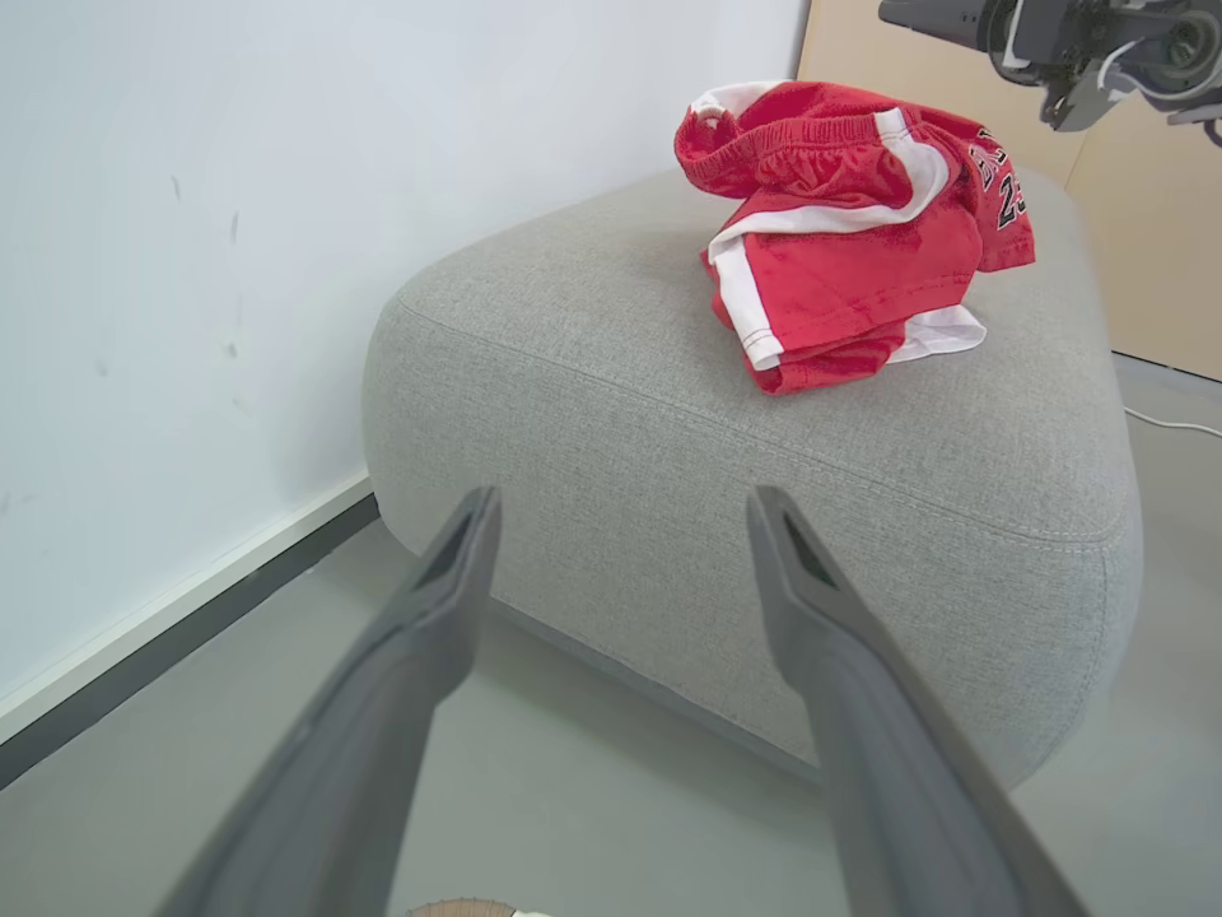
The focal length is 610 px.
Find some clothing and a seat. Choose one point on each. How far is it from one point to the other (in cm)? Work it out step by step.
Clothing: at (836, 254), depth ≈ 35.0 cm
Seat: at (824, 484), depth ≈ 34.6 cm
Difference across the image ≈ 13.4 cm
Depth difference = 35.0 − 34.6 = 0.4 cm
Total distance = √(difference across the image² + depth difference²) = √(13.4² + 0.4²) = 13.4 cm
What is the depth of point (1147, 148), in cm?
107.9
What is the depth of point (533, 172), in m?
0.743
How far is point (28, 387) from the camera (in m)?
0.376
